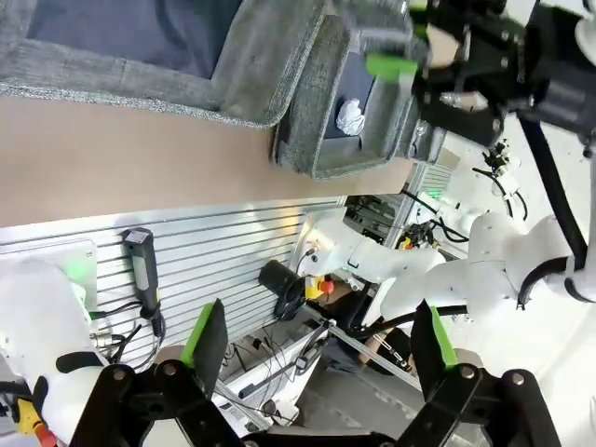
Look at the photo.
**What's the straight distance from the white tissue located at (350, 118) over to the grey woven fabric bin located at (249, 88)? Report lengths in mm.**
244 millimetres.

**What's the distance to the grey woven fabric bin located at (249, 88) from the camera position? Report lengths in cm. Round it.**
36 centimetres.

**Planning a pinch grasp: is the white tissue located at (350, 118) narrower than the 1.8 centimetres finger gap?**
No.

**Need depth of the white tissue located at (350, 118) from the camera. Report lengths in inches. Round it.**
22 inches.

